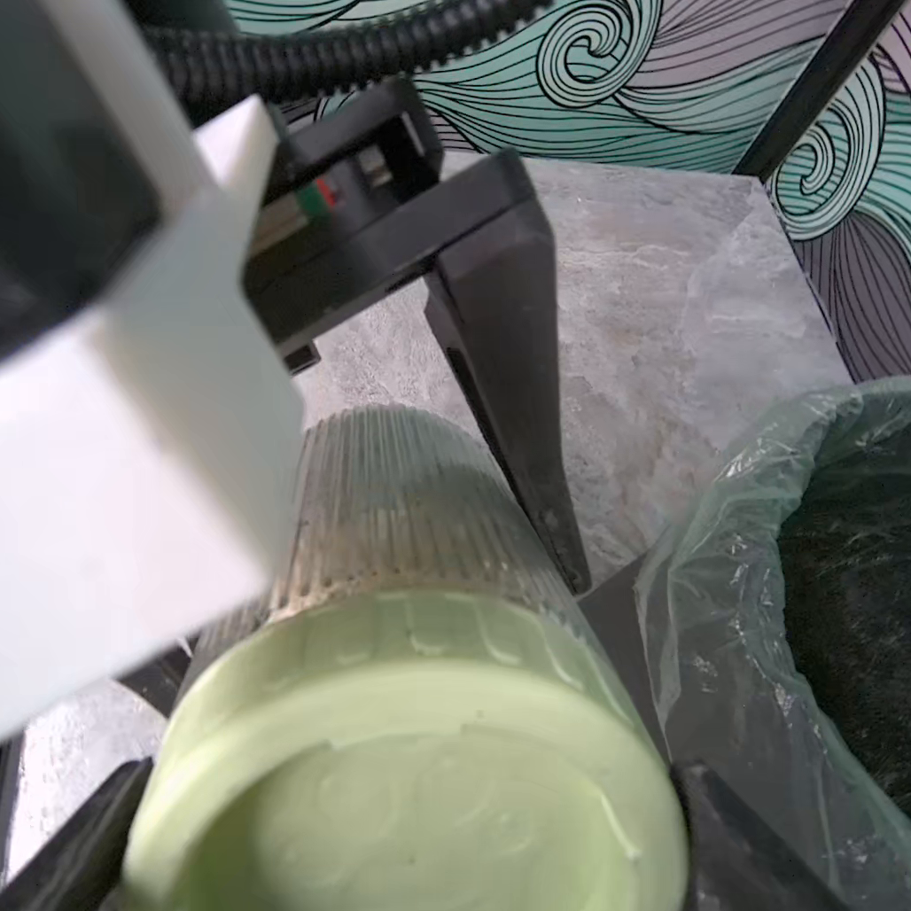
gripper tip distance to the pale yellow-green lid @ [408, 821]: 1.5 cm.
